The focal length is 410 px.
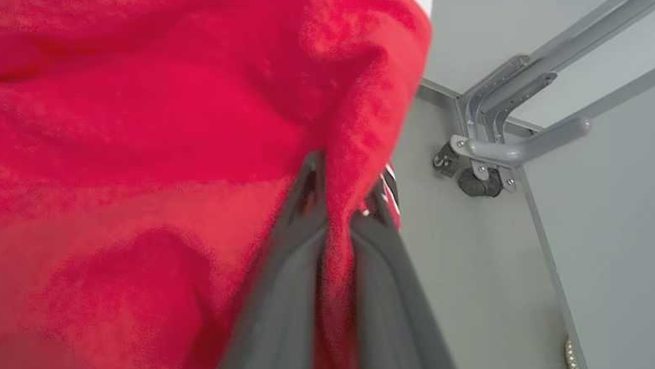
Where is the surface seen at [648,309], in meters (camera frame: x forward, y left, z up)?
(0.602, -0.478, -0.187)

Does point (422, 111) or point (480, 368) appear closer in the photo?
point (480, 368)

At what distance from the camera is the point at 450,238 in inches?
30.01

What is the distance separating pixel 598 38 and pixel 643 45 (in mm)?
102

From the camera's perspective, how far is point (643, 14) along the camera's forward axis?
0.68 m

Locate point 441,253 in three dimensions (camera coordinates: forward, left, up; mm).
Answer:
(737, -203, -120)

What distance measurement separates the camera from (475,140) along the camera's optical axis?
2.601 ft

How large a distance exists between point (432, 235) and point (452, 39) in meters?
0.37

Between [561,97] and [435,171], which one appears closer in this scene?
[435,171]

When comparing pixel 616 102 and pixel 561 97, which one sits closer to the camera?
pixel 616 102

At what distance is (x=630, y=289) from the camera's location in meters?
0.63

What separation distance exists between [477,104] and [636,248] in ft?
1.33

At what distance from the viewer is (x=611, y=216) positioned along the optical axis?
677mm

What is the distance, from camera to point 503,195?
0.88 metres

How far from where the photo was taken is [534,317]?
791mm

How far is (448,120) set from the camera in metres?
0.88

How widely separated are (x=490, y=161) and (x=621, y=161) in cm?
22.4

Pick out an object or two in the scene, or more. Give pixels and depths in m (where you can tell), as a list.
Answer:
- caster wheel (473, 182): 0.814 m
- garment (100, 138)
